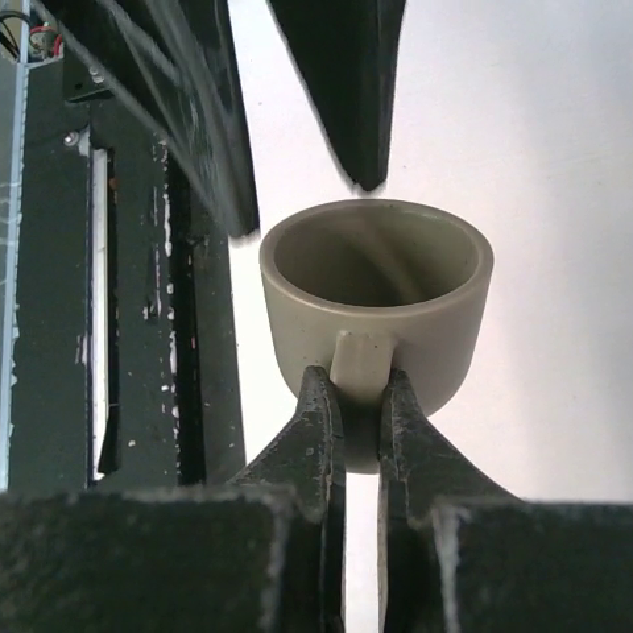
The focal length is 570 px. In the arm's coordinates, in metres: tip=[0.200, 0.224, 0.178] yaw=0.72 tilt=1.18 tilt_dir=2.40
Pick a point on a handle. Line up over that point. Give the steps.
Handle: pixel (360, 376)
Where the gripper would land: (366, 380)
Gap right in the picture ≈ 0.005 m
Gap up in the picture ≈ -0.003 m
Picture right, in the arm's axes = (cos(yaw), sin(yaw)) = (cos(0.72), sin(0.72)) = (0.752, 0.659)
Picture up, in the arm's axes = (-sin(yaw), cos(yaw)) = (-0.659, 0.752)
Move = gap right * picture right + gap up * picture up = 0.005 * (0.752, 0.659) + (-0.003) * (-0.659, 0.752) = (0.006, 0.001) m
Target = tip + move = (0.200, 0.224) + (0.006, 0.001) = (0.206, 0.225) m
Length of the move = sqrt(0.006^2 + 0.001^2) = 0.006 m
Lined up already (within 0.02 m)? 0.006 < 0.02, so yes
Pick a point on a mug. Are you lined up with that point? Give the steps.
Mug: pixel (377, 284)
Where the gripper would land: (366, 380)
Gap right in the picture ≈ -0.002 m
Gap up in the picture ≈ 0.034 m
Picture right, in the arm's axes = (cos(yaw), sin(yaw)) = (cos(0.72), sin(0.72)) = (0.752, 0.659)
Picture up, in the arm's axes = (-sin(yaw), cos(yaw)) = (-0.659, 0.752)
Move = gap right * picture right + gap up * picture up = -0.002 * (0.752, 0.659) + 0.034 * (-0.659, 0.752) = (-0.024, 0.024) m
Target = tip + move = (0.200, 0.224) + (-0.024, 0.024) = (0.176, 0.248) m
Length of the move = sqrt((-0.024)^2 + 0.024^2) = 0.034 m
Lined up (within 0.02 m)? 0.034 >= 0.02, so no
